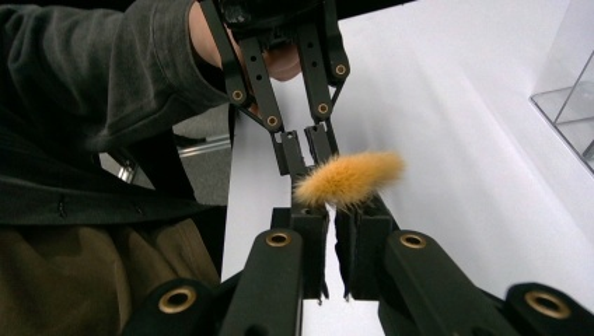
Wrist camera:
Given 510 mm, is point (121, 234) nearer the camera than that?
Yes
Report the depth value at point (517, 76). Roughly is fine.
Looks like 309 mm.
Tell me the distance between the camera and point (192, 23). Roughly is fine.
233 mm or so.
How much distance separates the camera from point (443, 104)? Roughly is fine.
Approximately 310 mm.
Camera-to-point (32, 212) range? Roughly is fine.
295 mm or so.
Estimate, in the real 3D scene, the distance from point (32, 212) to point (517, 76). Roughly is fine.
503 mm or so.
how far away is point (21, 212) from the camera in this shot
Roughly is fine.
Around 287 mm.
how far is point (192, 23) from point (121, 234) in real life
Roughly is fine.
266 mm
